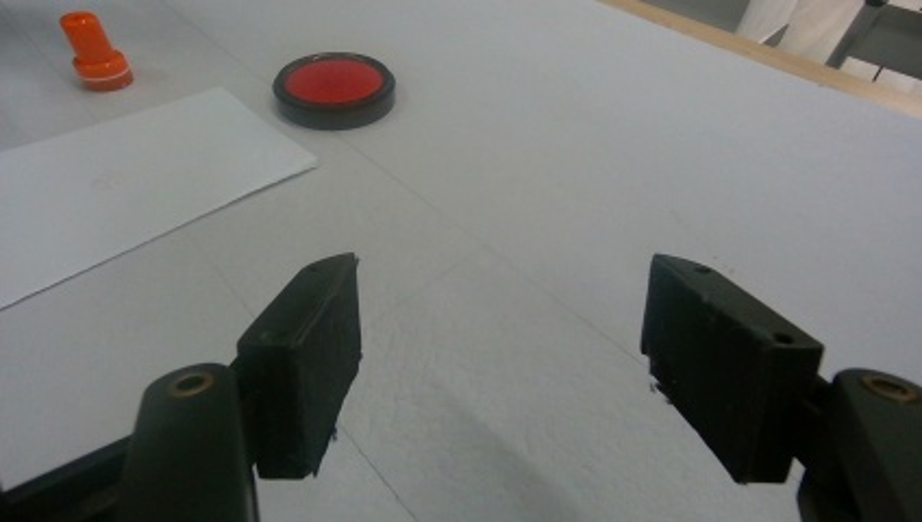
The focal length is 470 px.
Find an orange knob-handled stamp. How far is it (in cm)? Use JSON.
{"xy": [101, 64], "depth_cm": 26.7}
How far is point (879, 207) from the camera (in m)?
0.240
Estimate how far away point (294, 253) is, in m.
0.197
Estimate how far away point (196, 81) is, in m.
0.287
